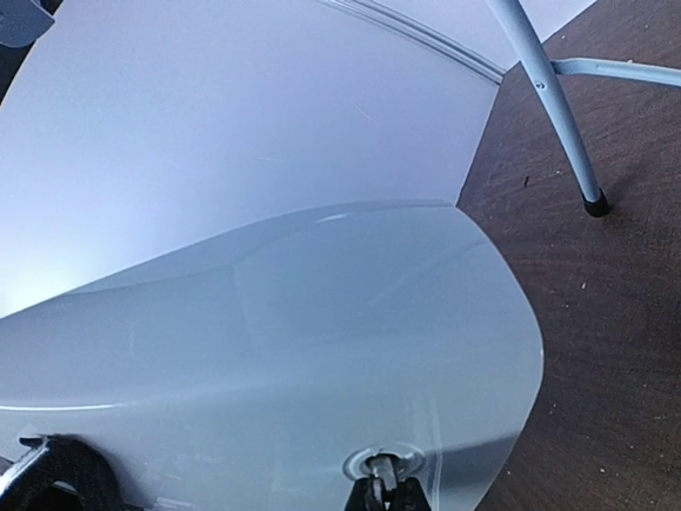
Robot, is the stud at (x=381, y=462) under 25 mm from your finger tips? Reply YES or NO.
YES
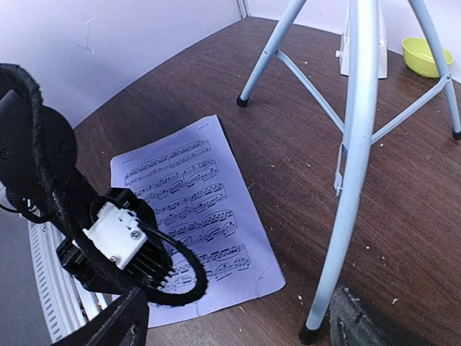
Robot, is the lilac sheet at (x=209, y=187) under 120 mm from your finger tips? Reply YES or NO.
NO
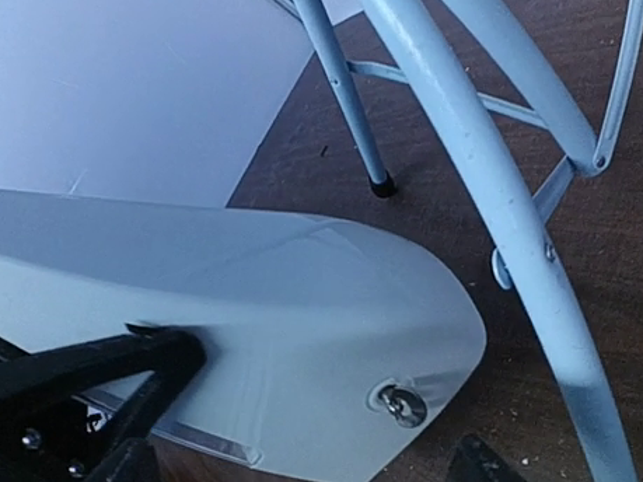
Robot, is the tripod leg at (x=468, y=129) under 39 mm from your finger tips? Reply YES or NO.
NO
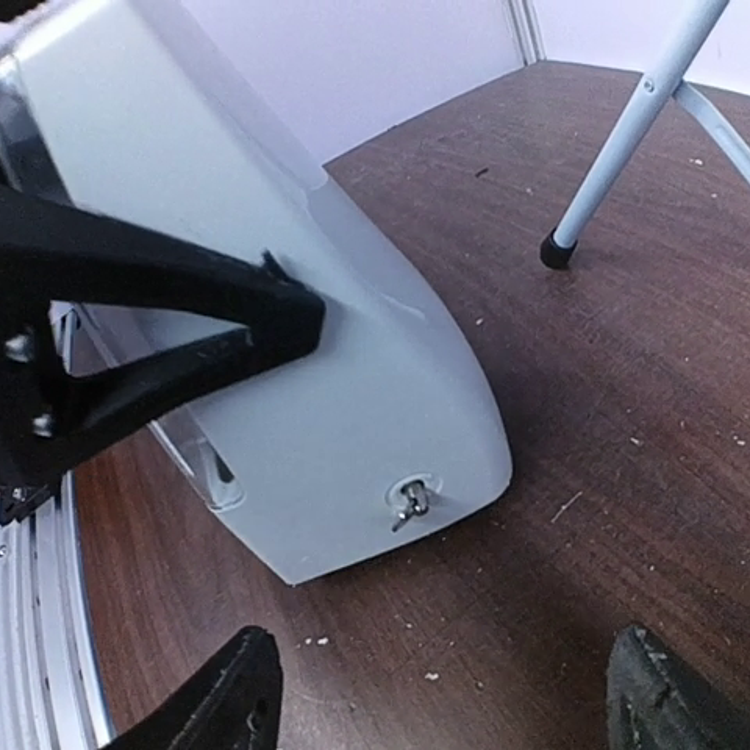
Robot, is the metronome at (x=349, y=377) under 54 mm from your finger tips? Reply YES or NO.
NO
